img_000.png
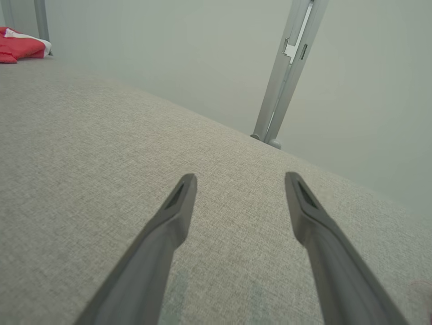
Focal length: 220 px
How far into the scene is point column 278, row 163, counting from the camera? It's roughly 0.283 m from the lens.
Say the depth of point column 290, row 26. Point column 290, row 26 sits about 0.511 m away.
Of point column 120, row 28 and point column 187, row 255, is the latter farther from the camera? No
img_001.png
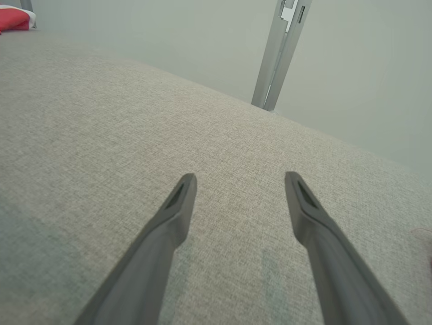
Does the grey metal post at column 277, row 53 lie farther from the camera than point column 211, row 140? Yes
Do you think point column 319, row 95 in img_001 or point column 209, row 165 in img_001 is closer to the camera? point column 209, row 165 in img_001
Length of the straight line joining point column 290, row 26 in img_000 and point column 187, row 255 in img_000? It's about 0.565 m.
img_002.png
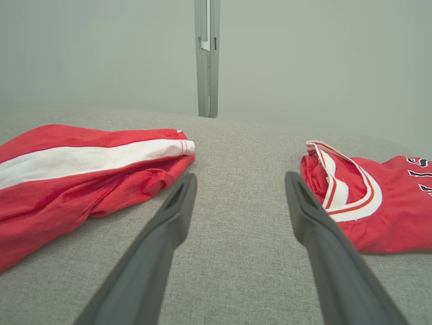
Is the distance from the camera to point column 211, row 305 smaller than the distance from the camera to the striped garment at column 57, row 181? Yes
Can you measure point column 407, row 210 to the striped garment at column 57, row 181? Approximately 0.363 m.
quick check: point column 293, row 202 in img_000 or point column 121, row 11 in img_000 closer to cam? Point column 293, row 202 in img_000 is nearer.
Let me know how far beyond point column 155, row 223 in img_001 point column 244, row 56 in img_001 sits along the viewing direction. Roughly 0.518 m.
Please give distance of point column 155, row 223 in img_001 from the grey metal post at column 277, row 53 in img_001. About 0.595 m.
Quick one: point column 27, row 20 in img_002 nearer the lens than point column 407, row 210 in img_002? No
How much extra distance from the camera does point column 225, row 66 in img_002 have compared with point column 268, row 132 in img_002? It's 0.298 m deeper.
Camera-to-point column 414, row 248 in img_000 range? Depth: 0.196 m.
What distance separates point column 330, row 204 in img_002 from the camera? About 0.232 m from the camera.
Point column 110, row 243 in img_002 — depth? Maybe 0.222 m.
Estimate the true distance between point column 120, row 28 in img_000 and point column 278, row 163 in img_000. The distance is about 0.771 m.
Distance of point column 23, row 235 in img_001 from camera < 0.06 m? No
